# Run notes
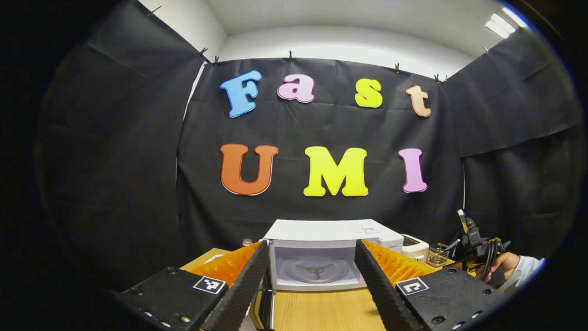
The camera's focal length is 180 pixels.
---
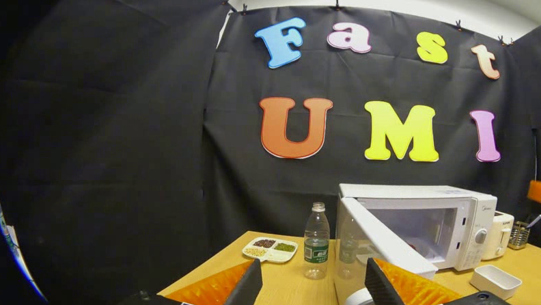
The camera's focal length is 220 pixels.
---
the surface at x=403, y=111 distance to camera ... 80 centimeters
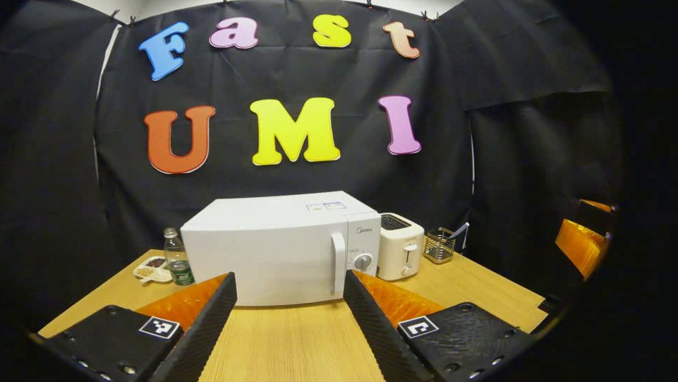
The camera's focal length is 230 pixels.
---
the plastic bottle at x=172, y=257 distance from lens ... 37 centimeters
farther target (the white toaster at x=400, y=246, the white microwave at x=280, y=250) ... The white toaster
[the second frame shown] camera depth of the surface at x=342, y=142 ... 83 centimeters
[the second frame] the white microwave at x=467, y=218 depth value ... 33 centimeters
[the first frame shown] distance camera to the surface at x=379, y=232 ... 48 centimeters
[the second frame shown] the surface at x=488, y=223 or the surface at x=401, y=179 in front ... The surface at x=488, y=223
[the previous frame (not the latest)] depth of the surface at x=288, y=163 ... 86 centimeters
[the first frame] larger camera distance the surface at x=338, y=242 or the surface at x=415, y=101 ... The surface at x=415, y=101
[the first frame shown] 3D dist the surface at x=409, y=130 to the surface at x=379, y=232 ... 76 centimeters
